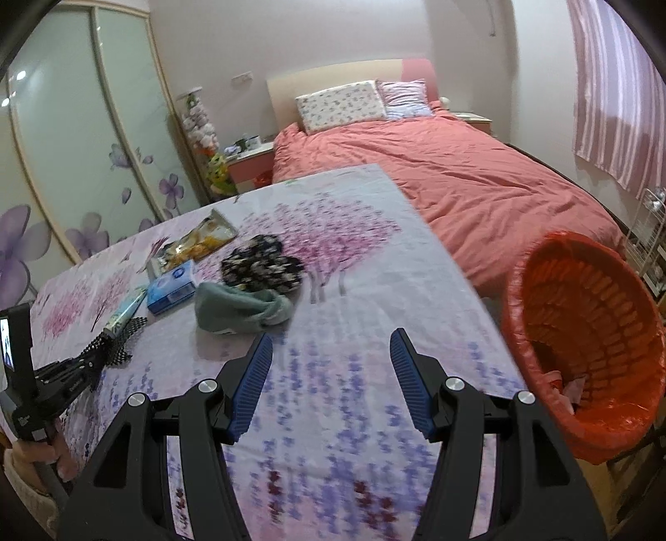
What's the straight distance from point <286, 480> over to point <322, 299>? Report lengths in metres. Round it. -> 0.16 meters
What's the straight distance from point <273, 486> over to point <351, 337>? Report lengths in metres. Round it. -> 0.13 meters
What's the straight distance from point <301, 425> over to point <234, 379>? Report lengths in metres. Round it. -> 0.10 meters
